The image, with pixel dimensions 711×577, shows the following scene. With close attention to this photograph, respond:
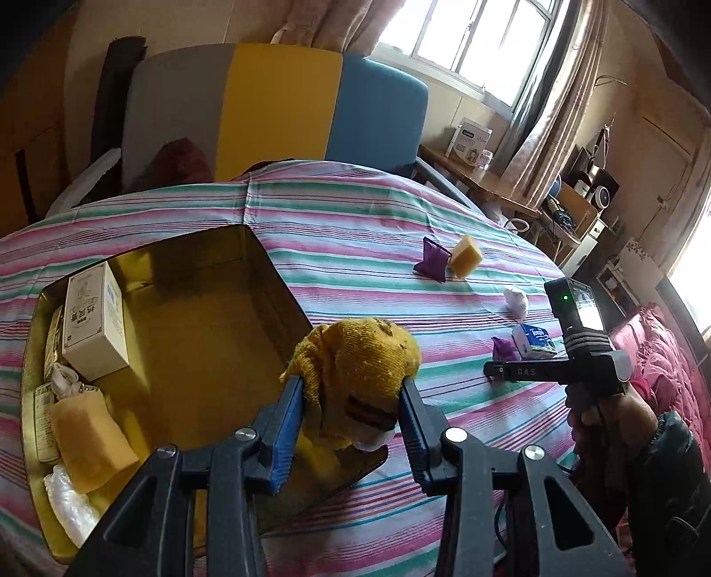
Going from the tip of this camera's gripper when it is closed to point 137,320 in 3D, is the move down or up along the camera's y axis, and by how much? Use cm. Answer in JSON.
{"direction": "up", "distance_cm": 2.4}

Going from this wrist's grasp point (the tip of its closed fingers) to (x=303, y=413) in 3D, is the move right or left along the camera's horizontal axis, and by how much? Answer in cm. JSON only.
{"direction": "left", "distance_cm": 1.9}

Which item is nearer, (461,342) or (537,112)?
(461,342)

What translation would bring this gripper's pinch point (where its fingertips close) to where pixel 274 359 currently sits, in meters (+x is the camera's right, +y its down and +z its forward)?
(-0.070, 0.011, 0.117)

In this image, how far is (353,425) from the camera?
0.109 metres

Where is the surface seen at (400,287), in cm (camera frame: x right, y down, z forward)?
(7.1, -3.1, 37.8)

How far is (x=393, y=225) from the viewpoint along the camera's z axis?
1.608 feet

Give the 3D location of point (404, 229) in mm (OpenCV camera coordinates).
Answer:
(104, -153, 495)

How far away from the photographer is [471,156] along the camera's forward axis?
3.587ft

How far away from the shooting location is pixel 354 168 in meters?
0.519

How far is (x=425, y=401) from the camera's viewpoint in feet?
0.862

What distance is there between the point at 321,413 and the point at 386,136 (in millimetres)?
1052

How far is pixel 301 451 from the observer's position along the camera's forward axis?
0.197 metres

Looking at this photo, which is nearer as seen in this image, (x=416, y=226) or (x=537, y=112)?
(x=416, y=226)

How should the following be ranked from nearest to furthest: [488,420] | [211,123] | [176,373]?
[176,373] < [488,420] < [211,123]

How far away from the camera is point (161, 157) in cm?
64.7

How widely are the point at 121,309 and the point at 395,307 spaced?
12.99 inches

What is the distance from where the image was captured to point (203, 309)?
0.855 feet

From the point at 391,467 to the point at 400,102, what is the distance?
112.0 centimetres

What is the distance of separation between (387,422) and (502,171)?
187.6 centimetres

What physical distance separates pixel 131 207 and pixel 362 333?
481mm

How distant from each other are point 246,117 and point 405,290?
80.2 cm

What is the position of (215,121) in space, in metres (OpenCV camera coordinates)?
(-0.441, -0.623, 0.664)

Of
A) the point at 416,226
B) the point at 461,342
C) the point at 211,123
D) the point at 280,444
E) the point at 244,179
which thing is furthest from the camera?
the point at 211,123

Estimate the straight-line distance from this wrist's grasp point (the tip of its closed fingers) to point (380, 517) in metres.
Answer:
0.139

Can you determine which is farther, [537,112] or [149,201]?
[537,112]

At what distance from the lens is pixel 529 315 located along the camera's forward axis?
0.442 metres
